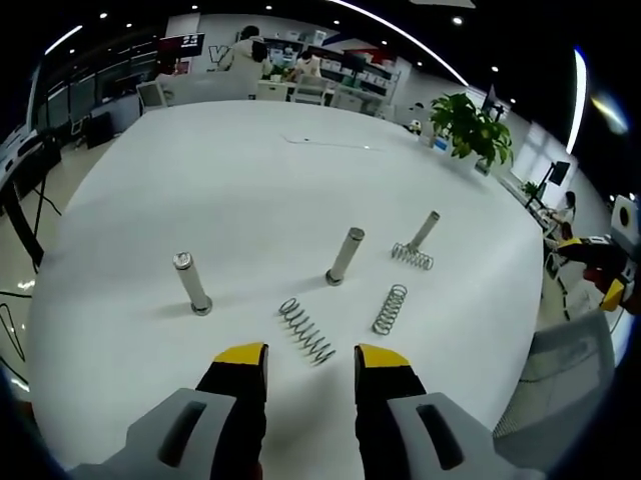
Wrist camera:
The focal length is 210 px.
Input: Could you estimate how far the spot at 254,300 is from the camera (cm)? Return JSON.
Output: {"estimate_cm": 15.6}
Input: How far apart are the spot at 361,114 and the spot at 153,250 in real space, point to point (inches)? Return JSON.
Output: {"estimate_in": 48.4}
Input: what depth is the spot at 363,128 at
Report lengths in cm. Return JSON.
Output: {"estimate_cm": 69.6}
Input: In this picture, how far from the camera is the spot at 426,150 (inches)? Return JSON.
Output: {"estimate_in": 30.6}
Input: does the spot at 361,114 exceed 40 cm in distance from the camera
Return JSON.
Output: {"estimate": true}
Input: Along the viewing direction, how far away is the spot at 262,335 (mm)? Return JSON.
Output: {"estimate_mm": 139}
